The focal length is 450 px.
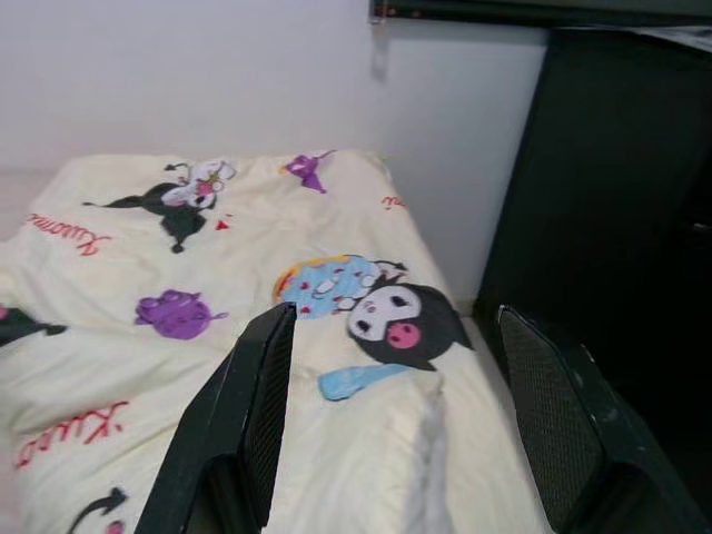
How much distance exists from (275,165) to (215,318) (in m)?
0.407

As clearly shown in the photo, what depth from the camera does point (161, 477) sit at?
65mm

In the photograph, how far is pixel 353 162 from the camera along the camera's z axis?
0.908m

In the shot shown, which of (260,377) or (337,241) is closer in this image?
(260,377)

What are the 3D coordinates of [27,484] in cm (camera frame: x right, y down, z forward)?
(-29.7, 19.8, 40.8)

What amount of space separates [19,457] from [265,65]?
75.4 cm

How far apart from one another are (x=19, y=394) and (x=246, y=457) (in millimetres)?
498

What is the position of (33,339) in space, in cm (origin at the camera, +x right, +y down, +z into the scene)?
(-32.8, 7.7, 45.8)

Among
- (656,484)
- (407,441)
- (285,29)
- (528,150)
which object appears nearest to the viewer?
(656,484)

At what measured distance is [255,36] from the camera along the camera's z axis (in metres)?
0.864

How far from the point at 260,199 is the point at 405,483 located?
0.586 meters

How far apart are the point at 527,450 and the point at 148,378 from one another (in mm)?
440

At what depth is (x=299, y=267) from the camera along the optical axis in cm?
67.3

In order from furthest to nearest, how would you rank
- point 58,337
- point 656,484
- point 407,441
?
point 58,337 → point 407,441 → point 656,484

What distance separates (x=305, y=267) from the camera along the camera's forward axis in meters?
0.673

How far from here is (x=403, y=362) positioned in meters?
0.537

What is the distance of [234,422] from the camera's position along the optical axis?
7.2 cm

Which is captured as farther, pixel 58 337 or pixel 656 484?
pixel 58 337

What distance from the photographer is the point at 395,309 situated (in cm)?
59.7

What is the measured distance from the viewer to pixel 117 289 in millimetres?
603

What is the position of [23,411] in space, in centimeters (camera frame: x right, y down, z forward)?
(-32.6, 14.4, 44.2)

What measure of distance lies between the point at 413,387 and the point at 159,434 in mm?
241
